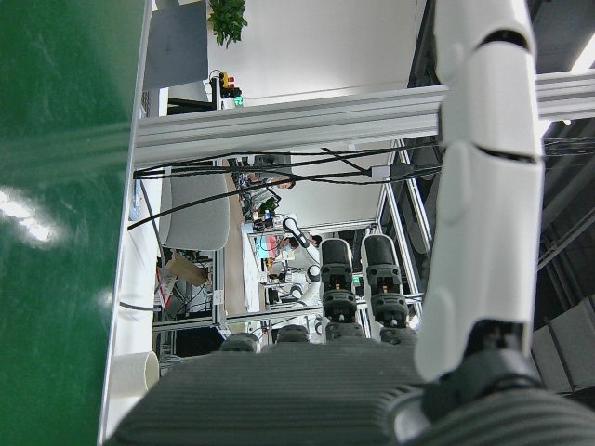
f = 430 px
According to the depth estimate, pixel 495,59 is 0.080m from the camera.
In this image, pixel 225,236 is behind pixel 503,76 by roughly 1.672m.
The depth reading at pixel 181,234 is 1.841m.
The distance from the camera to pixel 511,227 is 0.064m.
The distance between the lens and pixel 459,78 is 0.084m.
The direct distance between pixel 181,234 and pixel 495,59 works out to 1.842m.
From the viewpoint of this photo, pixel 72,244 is 0.238m away.
